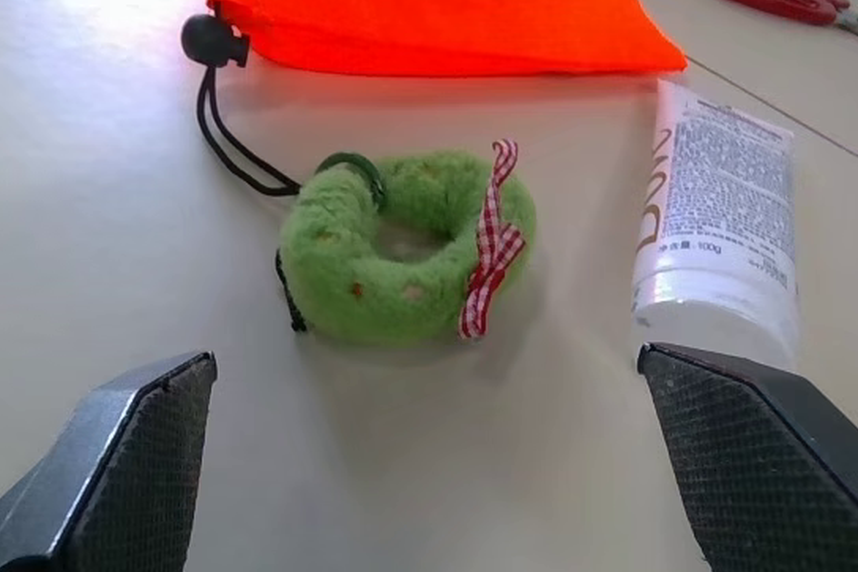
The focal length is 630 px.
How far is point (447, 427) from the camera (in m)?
0.144
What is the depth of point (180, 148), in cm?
18.9
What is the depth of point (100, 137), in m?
0.186
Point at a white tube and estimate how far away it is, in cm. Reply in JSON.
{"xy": [710, 216], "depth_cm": 17.2}
